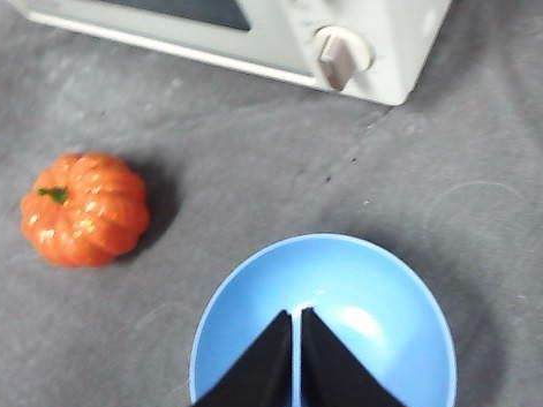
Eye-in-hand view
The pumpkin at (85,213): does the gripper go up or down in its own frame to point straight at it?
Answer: Down
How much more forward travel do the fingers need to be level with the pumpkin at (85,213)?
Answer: 8.2 in
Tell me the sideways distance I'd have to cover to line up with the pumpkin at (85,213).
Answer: Left by 5.3 in
